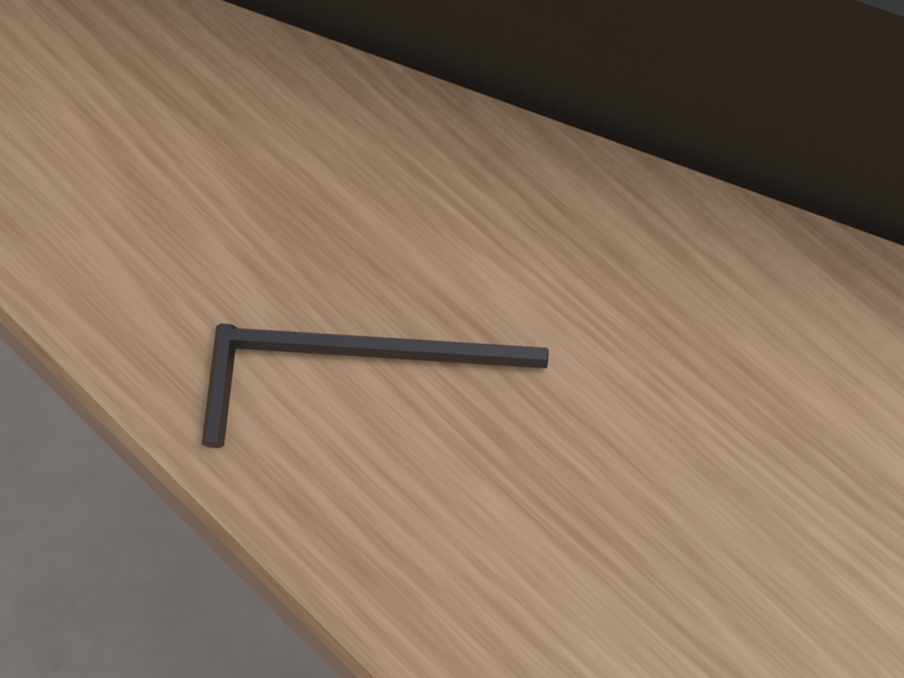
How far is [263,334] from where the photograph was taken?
0.332 meters

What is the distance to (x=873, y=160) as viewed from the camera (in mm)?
322

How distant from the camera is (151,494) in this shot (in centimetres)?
102.1

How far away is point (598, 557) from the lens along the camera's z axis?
12.62 inches

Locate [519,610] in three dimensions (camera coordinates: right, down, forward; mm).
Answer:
(13, 52, 316)

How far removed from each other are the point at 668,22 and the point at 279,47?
0.315 ft

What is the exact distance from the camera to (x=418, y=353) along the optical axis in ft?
1.089

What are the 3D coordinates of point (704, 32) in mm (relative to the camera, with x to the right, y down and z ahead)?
(47, -57, 306)

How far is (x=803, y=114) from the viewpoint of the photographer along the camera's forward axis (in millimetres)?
318

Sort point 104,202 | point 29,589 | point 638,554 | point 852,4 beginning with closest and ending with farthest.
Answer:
point 852,4
point 638,554
point 104,202
point 29,589

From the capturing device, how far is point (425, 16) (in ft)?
1.113

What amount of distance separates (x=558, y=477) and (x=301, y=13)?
0.117 meters

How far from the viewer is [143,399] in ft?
1.085

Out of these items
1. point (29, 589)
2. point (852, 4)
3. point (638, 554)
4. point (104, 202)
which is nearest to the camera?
point (852, 4)

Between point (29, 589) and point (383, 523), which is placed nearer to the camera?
point (383, 523)

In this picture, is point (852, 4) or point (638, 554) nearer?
point (852, 4)

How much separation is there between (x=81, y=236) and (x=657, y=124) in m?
0.123

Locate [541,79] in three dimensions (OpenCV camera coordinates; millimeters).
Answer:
(19, -54, 343)

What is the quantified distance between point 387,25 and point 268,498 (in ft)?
0.340

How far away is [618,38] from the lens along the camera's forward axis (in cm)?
31.9

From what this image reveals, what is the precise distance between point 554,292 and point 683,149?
0.136 ft

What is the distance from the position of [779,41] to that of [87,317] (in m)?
0.149

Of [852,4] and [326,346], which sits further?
[326,346]
